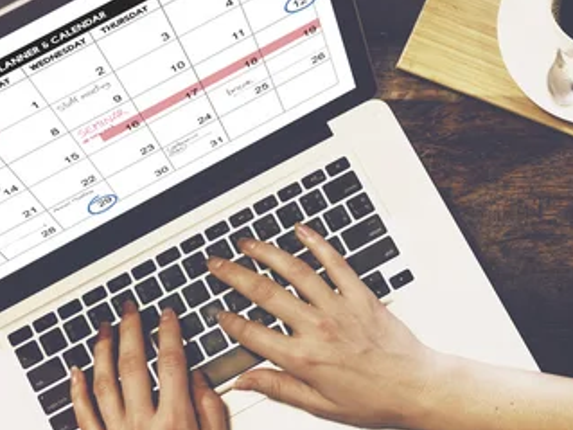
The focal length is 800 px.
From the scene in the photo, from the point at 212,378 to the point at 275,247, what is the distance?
0.15 metres

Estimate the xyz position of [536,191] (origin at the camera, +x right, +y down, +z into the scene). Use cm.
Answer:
(27, -2, 88)

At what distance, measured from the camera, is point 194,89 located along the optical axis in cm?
69

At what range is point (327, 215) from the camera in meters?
0.82

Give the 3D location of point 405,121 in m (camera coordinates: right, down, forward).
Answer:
(0.13, -0.10, 0.88)

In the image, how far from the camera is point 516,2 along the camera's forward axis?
88 cm

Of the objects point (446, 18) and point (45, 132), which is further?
point (446, 18)

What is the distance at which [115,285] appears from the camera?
0.80 metres

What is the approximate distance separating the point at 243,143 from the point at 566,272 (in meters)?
0.37

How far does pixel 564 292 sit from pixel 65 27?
0.58 metres

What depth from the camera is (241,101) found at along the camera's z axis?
0.73 m

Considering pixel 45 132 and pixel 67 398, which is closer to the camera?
pixel 45 132

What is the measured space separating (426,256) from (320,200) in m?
0.12

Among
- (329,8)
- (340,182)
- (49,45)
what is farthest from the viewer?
(340,182)

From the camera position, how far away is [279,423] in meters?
0.81

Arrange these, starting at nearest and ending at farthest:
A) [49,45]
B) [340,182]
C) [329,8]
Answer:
[49,45] → [329,8] → [340,182]

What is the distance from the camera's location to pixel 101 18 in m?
0.57

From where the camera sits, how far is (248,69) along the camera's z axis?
2.29 feet

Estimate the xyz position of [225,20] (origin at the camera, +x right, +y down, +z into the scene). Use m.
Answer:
(-0.05, -0.15, 0.63)

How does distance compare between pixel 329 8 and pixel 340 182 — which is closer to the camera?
pixel 329 8

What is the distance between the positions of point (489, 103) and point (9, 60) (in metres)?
0.52

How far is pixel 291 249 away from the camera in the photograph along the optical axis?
2.67 feet

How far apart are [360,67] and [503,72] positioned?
0.21 m
